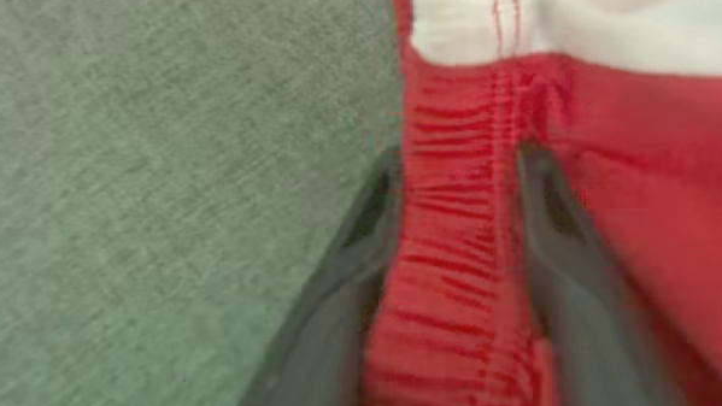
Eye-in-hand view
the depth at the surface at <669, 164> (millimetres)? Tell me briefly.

94 millimeters.

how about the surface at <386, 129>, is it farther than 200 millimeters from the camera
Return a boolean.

False

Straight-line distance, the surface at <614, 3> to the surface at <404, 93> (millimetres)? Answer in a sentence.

It's about 41 millimeters.

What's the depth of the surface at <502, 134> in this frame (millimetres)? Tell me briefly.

About 95 millimeters from the camera.

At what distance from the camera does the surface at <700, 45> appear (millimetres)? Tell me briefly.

Somewhere near 93 millimeters.

